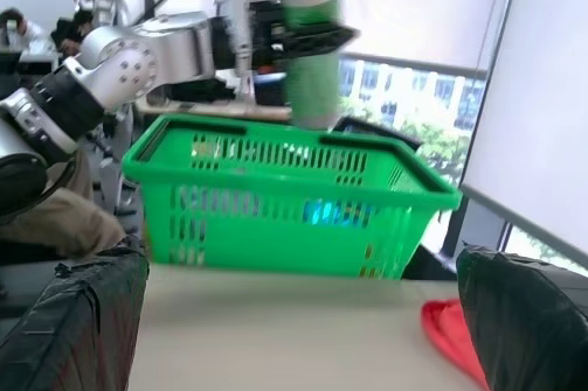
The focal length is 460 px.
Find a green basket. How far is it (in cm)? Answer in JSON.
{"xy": [285, 207], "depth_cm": 54.6}
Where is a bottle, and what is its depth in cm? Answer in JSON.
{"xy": [313, 86], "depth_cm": 40.4}
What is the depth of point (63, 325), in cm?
6.4
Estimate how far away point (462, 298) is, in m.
0.098
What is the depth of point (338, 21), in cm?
37.9
